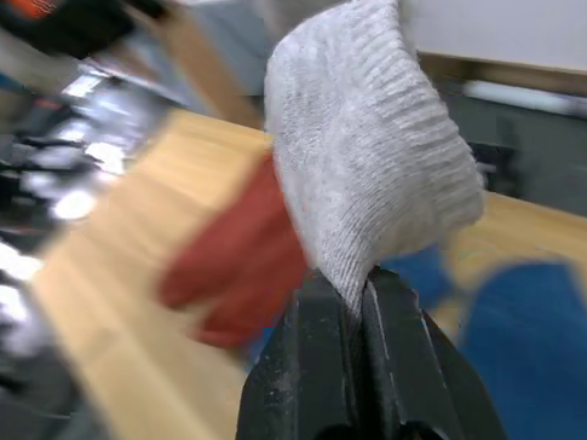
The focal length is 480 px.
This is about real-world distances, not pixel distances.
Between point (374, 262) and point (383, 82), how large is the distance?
0.115 ft

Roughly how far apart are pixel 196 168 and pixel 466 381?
1.669ft

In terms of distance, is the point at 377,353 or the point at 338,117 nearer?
the point at 377,353

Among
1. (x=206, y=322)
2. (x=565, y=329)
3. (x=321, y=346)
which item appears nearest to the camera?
(x=321, y=346)

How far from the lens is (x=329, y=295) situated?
3.07 inches

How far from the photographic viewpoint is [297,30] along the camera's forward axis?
4.76 inches

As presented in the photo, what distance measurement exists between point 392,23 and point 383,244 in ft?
0.148

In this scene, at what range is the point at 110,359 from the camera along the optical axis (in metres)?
0.411

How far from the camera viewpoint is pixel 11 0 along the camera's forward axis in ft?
0.664

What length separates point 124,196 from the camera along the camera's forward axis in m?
0.602

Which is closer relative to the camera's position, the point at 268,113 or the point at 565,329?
the point at 268,113

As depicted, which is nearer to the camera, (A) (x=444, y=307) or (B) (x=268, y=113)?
(B) (x=268, y=113)

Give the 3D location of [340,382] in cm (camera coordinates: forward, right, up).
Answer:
(6.0, 0.6, -2.1)

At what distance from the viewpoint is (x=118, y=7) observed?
19.9 cm

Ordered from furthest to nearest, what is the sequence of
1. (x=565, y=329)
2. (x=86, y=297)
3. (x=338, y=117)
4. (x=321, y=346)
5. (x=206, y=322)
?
(x=86, y=297) → (x=206, y=322) → (x=565, y=329) → (x=338, y=117) → (x=321, y=346)

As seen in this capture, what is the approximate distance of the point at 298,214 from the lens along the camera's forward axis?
0.111 metres

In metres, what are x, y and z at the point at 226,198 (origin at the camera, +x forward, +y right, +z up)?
(0.460, -0.064, 0.020)

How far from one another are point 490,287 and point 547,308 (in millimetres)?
33

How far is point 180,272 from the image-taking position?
0.414m

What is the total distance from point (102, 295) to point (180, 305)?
0.417 ft

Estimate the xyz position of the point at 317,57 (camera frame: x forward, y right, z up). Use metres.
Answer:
(0.110, 0.006, 0.038)

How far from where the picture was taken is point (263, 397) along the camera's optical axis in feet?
0.205

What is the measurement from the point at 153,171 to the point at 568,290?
49.4cm
